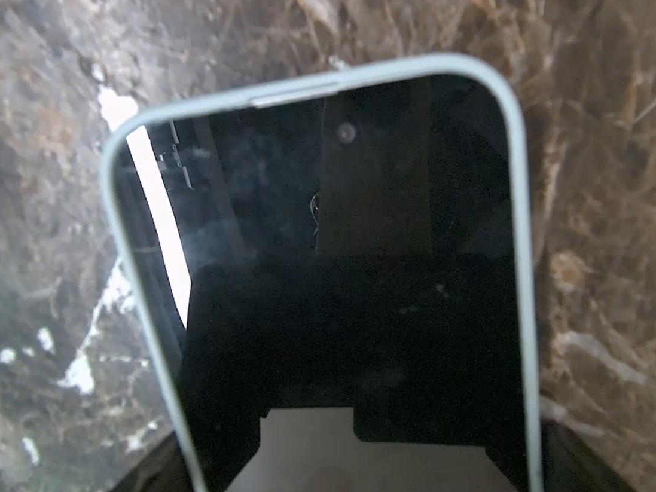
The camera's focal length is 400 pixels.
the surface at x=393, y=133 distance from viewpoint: 7.7 cm
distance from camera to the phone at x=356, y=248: 8.4 cm
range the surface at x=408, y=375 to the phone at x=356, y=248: 3.0 cm
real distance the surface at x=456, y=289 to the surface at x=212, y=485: 7.3 cm
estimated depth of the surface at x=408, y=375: 9.1 cm
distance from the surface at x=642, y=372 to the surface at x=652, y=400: 0.8 cm
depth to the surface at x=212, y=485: 10.3 cm
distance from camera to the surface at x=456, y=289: 8.4 cm
